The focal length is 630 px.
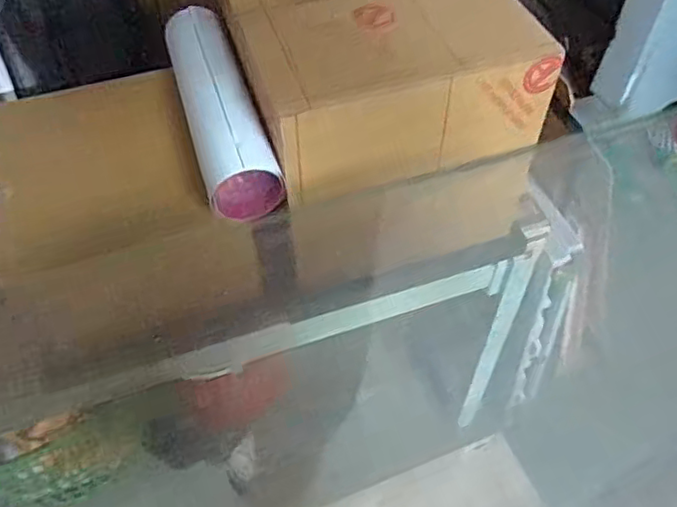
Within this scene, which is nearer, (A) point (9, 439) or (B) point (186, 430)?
(A) point (9, 439)

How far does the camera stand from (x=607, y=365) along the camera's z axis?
57.57 inches

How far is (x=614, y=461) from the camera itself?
149.6cm

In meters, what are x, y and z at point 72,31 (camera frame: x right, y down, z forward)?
(-0.383, -0.320, 0.898)

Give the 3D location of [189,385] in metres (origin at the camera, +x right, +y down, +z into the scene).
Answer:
(-0.321, 0.284, 1.379)

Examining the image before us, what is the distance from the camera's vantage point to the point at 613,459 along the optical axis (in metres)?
1.499

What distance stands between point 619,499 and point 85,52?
4.622ft

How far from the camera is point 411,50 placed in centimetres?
64.5

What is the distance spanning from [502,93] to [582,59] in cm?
191.0

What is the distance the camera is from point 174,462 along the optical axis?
53.88 inches

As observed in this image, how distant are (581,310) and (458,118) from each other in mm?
793

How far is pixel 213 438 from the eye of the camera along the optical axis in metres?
1.395

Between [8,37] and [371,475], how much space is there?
1103 mm

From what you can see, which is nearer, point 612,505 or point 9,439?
point 9,439

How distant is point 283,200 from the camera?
659 mm

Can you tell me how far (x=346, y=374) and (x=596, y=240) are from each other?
0.637 metres

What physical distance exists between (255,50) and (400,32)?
0.504ft

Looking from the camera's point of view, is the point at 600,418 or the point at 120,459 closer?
the point at 120,459

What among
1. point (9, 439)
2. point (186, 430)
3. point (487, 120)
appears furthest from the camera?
point (186, 430)

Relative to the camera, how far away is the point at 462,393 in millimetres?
1494

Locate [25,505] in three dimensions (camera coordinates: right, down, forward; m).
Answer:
(-0.622, 0.499, 1.281)

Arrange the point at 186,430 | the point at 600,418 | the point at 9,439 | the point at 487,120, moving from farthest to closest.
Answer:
the point at 600,418 > the point at 186,430 > the point at 9,439 > the point at 487,120

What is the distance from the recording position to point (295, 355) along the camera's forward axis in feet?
4.807
